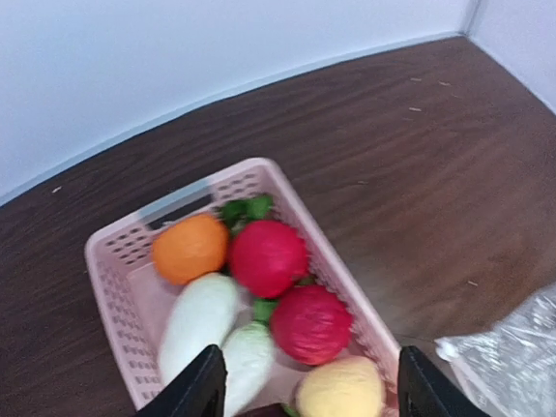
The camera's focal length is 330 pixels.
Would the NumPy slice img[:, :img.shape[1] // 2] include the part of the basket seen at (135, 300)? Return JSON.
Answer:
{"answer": "yes"}
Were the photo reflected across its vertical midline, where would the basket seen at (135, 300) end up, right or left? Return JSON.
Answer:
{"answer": "right"}
